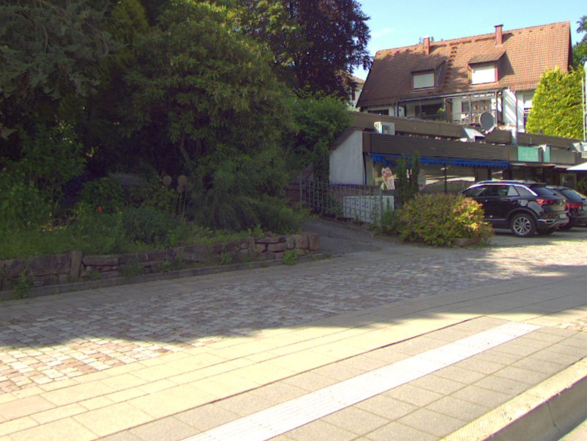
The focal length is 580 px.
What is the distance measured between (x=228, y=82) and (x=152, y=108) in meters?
1.49

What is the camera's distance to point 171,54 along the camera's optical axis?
1093cm

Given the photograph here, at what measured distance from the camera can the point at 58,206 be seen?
32.0 ft

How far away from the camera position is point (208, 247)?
359 inches

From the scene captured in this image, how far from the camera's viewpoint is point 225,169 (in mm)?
9786

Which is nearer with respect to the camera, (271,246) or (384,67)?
(271,246)

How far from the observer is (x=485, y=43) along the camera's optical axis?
187 feet

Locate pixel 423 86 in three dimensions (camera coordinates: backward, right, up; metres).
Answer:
(-55.78, 12.06, 12.09)

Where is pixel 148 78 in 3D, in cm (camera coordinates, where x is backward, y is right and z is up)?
(-976, -251, 235)

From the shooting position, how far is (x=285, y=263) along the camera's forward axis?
10071 millimetres

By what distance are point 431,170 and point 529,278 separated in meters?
15.7

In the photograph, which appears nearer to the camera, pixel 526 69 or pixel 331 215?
pixel 331 215

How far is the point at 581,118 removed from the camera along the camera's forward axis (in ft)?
141

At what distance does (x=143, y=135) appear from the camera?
450 inches

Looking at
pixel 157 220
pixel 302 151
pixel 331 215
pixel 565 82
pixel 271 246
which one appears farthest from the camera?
pixel 565 82

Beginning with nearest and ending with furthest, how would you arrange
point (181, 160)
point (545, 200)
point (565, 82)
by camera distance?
point (181, 160), point (545, 200), point (565, 82)

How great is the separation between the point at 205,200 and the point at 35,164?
9.87 ft

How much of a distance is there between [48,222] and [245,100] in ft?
13.4

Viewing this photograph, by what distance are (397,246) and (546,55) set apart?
46.5 metres

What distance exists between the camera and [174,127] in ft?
33.5

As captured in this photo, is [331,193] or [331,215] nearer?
[331,215]

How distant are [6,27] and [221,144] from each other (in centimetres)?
424

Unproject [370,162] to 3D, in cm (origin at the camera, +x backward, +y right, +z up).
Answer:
(-2158, 272, 203)
